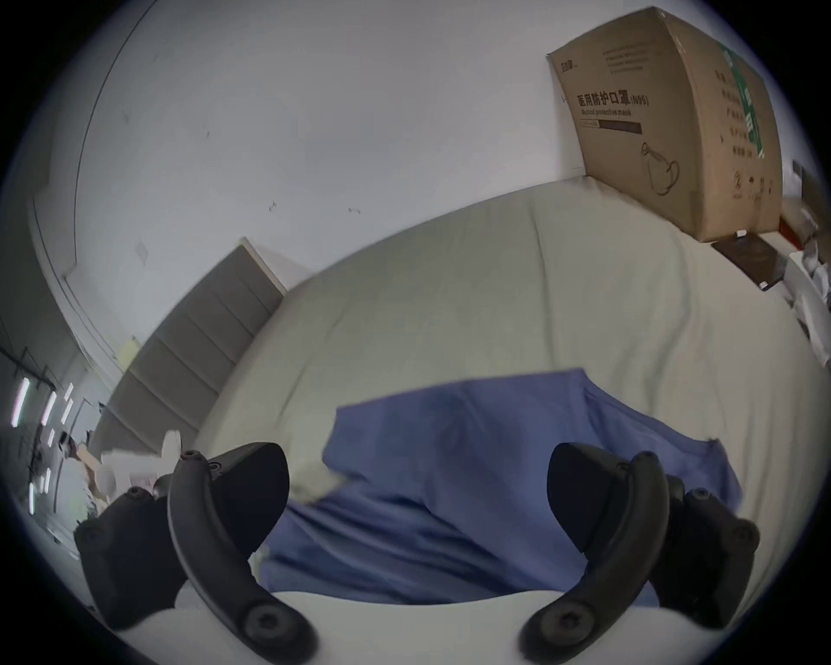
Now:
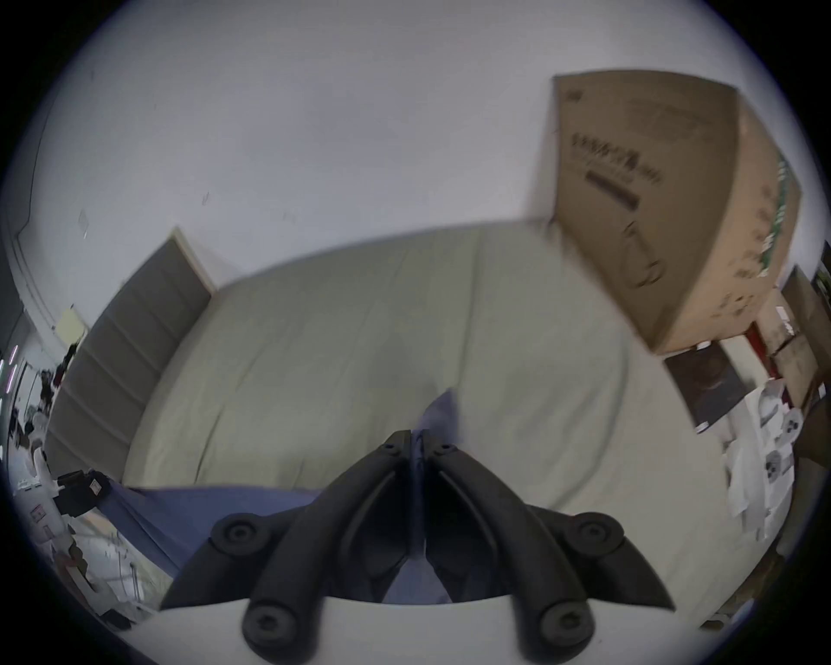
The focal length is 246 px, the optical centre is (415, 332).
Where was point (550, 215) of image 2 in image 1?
[583, 171]
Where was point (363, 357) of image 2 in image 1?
[449, 286]
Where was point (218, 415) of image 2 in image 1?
[301, 370]
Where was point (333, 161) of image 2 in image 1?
[387, 156]
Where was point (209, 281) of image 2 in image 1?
[279, 284]
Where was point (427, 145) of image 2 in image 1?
[464, 130]
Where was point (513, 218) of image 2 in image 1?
[552, 180]
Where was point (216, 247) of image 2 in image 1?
[284, 252]
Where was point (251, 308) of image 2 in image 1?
[327, 291]
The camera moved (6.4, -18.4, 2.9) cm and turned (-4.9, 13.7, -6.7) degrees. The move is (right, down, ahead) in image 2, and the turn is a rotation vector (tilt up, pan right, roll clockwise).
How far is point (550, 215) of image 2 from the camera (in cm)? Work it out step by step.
Same point in image 1: (583, 171)
Lens distortion: too large to triangulate
Depth by eye ≈ 71.9 cm
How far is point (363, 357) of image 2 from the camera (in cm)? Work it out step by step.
Same point in image 1: (449, 286)
Lens distortion: small
Without the rotation = (449, 286) rotated by (4.9, -13.7, 6.7) degrees = (397, 265)
Parallax in y = 265 - 357 = -92 px
Pixels from centre = 265 - 332 = -67 px
Depth = (focal length × move down - pixels from centre × move ahead) / parallax = (246 × (-18.4) - (-67) × 2.9) / (-92) = (-4526.4 - (-194.3)) / (-92) = -4332.1 / (-92) = 47.1 cm
